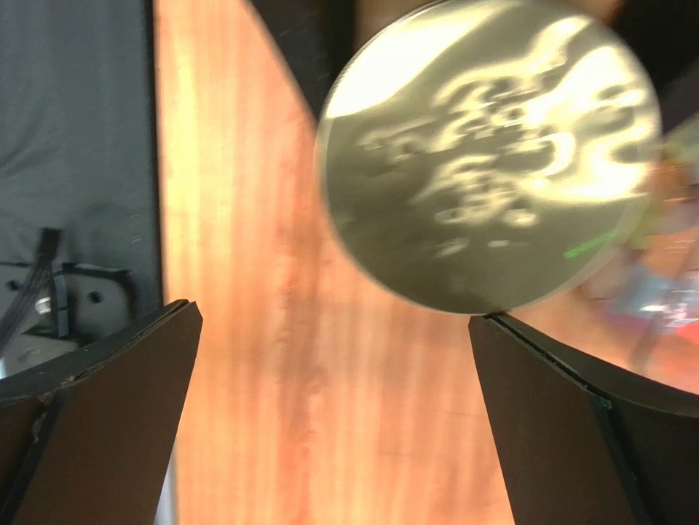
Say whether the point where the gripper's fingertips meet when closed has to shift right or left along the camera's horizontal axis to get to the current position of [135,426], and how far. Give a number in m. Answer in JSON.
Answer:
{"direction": "left", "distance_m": 0.043}

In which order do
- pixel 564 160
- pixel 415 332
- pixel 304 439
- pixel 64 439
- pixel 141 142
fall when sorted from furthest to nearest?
1. pixel 304 439
2. pixel 415 332
3. pixel 141 142
4. pixel 564 160
5. pixel 64 439

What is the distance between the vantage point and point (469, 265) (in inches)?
5.04

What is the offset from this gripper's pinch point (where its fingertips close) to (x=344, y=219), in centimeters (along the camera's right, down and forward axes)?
(0.4, -2.8, -2.2)

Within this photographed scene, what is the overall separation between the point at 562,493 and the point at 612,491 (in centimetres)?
1.8

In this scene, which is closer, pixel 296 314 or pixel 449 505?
pixel 296 314

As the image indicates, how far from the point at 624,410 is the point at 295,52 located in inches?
4.39

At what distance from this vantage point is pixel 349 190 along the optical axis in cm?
12.5

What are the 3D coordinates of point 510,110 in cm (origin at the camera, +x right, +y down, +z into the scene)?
(3.8, -3.6, 11.3)

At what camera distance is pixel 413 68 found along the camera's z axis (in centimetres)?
11.2

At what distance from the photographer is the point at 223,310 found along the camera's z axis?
220 mm

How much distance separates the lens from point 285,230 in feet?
0.664

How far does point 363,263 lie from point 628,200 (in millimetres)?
69

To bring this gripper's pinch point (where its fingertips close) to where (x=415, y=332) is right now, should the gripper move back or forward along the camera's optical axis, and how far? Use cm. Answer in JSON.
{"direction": "forward", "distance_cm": 6.5}

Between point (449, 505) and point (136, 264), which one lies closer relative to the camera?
point (136, 264)

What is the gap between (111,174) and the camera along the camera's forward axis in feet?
0.650

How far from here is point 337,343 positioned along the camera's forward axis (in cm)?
22.0

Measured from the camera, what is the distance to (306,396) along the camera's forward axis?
0.762 feet

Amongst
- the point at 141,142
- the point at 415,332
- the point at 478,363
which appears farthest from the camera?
the point at 415,332

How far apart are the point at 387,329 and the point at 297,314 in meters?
0.042

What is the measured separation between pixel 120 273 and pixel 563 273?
18.5 centimetres

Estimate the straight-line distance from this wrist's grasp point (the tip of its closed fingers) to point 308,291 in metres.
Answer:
0.064

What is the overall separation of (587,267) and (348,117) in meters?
0.074

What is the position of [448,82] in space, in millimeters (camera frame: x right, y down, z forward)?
(24, -43, 112)

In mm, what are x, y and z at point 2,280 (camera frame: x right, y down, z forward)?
(-164, 8, 215)

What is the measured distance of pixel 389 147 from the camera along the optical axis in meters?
0.119

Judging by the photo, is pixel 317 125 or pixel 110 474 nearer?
pixel 110 474
